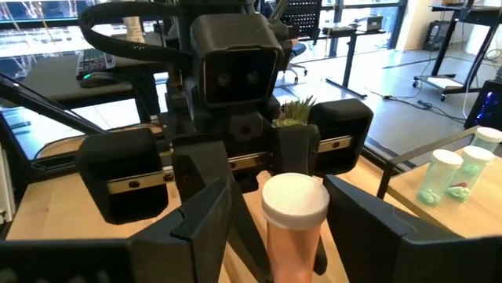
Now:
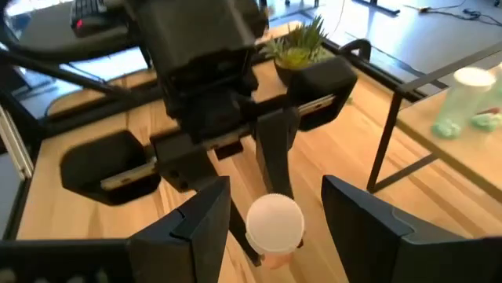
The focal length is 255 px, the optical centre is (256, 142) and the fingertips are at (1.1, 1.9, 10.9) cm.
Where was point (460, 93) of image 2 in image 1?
[438, 168]
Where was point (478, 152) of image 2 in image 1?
[455, 216]
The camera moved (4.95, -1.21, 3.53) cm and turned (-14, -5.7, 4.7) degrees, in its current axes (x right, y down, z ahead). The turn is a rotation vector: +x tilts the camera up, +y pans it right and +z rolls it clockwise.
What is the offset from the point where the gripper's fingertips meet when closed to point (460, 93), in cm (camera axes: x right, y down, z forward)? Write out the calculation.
In image 1: (438, 168)
Lens distortion: small
Corrected for the turn = (438, 168) rotated by (14, 5.7, -4.7) degrees = (481, 87)
Disparity in x = 481 − 460 = 21 px
Pixels from centre = 481 − 256 = 225 px
Depth = (focal length × move right − pixels from centre × move ahead) / disparity = (255 × 4.95 − 225 × 3.53) / 21 = (1262.25 − 794.25) / 21 = 468 / 21 = 22.3 cm
Right of the camera ≈ 18.1 cm
Down from the camera ≈ -4.2 cm
Offset = (right, down, depth) − fingertips = (18.1, -4.2, 22.3) − (1.1, 1.9, 10.9) = (17.0, -6.1, 11.4) cm
Between the fingers? no
